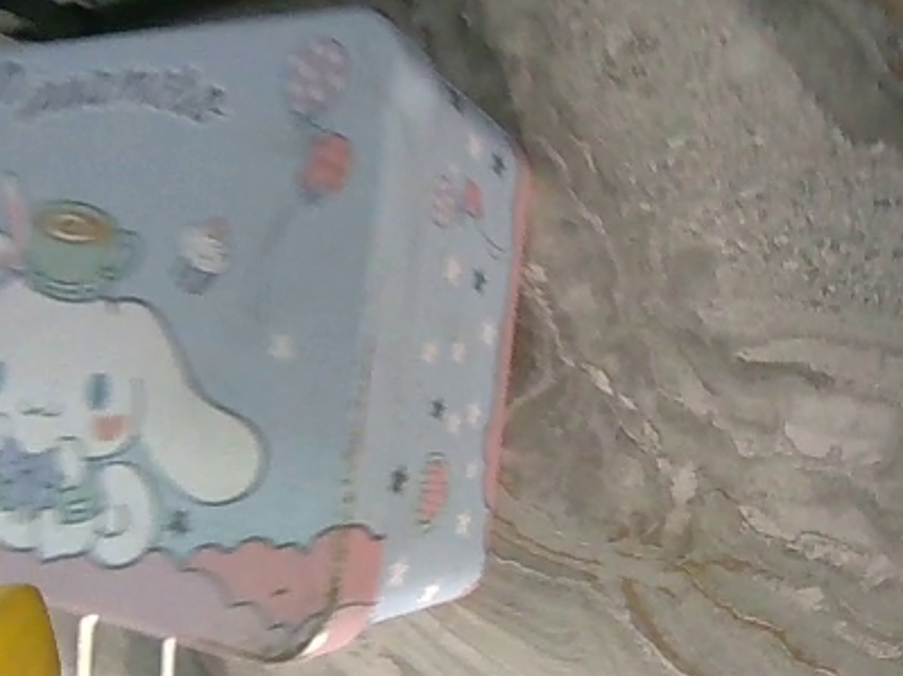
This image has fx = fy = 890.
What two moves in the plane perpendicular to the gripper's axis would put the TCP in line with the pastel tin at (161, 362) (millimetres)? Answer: left: 67 and down: 21
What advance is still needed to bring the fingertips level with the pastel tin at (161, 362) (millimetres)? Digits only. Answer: 92
